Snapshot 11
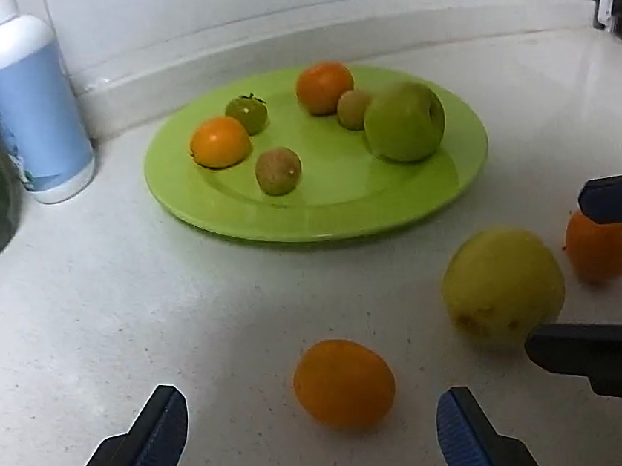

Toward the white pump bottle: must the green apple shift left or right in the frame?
left

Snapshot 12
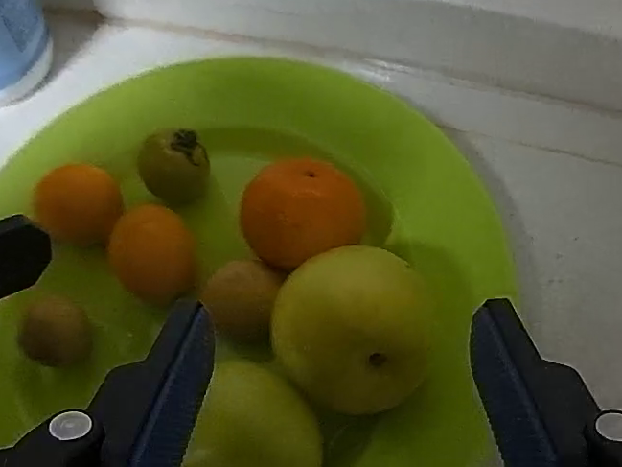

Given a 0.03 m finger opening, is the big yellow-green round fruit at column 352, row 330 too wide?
yes

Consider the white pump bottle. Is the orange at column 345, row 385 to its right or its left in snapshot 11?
right

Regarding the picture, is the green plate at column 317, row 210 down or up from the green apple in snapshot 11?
down

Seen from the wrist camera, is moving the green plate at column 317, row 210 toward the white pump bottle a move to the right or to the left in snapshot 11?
left

